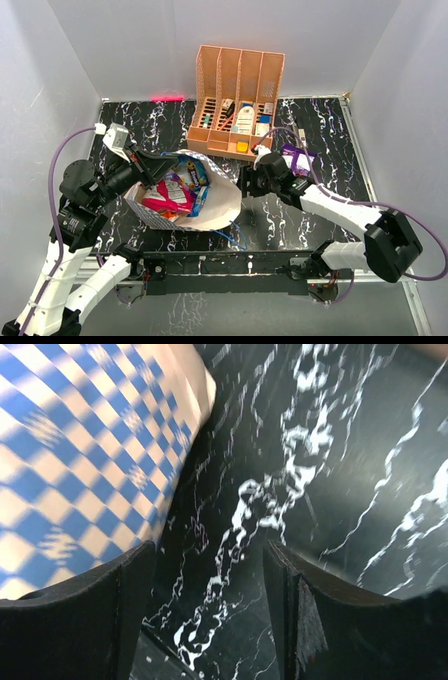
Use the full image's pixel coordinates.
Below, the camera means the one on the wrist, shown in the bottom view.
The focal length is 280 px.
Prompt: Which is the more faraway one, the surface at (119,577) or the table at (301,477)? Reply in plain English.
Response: The table at (301,477) is more distant.

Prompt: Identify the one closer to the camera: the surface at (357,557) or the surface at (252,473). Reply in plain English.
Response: Should be the surface at (357,557).

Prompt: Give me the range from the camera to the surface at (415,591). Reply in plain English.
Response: Its depth is about 8.2 inches.

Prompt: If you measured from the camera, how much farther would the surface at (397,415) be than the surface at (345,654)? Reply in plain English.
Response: Depth difference is 5.8 inches.

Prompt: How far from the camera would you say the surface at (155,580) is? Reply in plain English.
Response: About 12.6 inches.

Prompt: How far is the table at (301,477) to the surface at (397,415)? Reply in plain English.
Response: About 3.4 inches, straight-line.

